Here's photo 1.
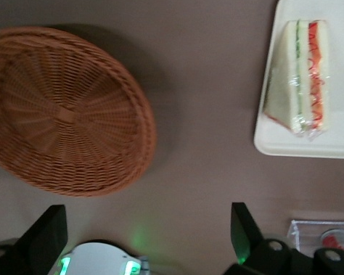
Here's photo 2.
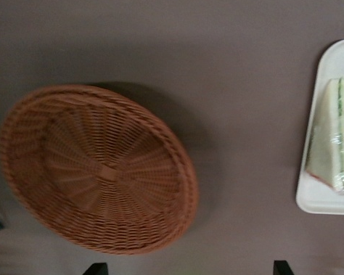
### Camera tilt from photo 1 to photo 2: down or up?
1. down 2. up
2

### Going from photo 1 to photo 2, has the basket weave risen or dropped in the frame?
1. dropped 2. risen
1

